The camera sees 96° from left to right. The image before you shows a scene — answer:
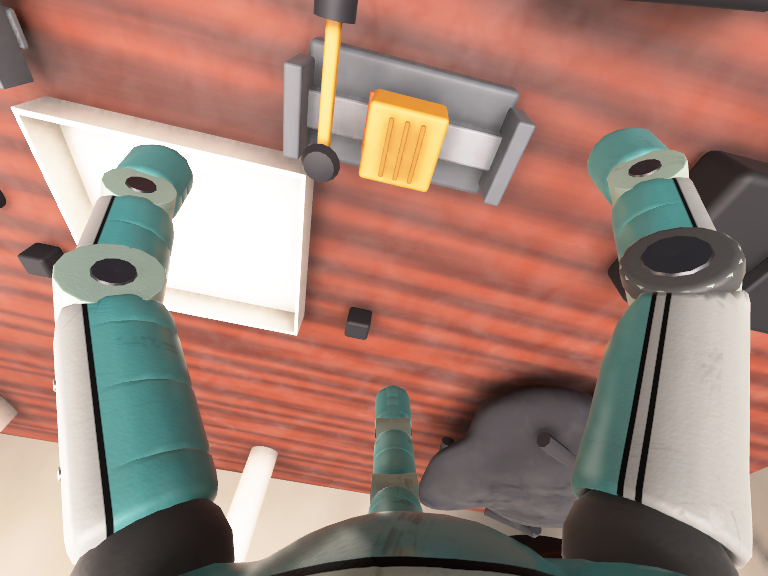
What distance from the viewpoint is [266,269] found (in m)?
0.387

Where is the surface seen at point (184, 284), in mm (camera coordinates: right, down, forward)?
(-238, -4, 413)

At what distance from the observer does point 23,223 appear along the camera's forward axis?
0.375 m

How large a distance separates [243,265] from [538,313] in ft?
1.115

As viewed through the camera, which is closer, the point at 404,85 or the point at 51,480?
the point at 404,85

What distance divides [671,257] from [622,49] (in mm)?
252

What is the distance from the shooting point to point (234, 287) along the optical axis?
1.344ft

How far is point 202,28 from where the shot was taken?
9.63 inches

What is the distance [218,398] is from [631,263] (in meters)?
0.651

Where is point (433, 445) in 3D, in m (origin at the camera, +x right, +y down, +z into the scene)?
(0.092, 0.293, 0.643)

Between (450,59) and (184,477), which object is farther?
(450,59)

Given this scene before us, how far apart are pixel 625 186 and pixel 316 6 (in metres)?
0.173

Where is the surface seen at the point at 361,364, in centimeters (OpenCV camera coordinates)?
(-3.2, 10.9, 49.4)

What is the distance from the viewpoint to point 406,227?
1.110ft

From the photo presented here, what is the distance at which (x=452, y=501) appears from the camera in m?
0.507

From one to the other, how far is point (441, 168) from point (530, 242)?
0.124 meters

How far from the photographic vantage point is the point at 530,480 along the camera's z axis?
442mm

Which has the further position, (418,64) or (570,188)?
(570,188)

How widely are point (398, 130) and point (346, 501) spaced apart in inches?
46.60

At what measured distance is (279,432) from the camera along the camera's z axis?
0.661m

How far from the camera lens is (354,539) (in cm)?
2.9

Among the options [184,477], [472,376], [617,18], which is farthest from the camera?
[472,376]

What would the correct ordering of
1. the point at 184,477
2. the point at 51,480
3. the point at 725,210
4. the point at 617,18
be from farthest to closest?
1. the point at 51,480
2. the point at 725,210
3. the point at 617,18
4. the point at 184,477
